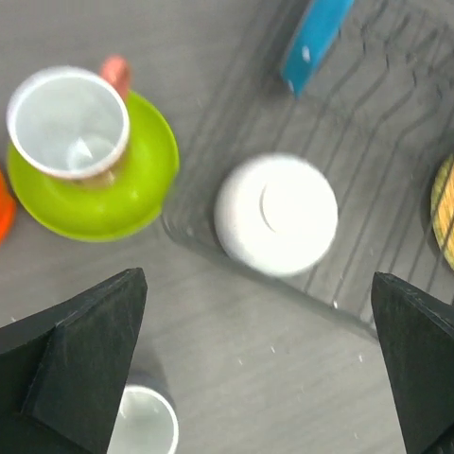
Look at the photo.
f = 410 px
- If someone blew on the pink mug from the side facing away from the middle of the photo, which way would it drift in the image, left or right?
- right
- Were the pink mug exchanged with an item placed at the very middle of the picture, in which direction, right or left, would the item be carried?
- left
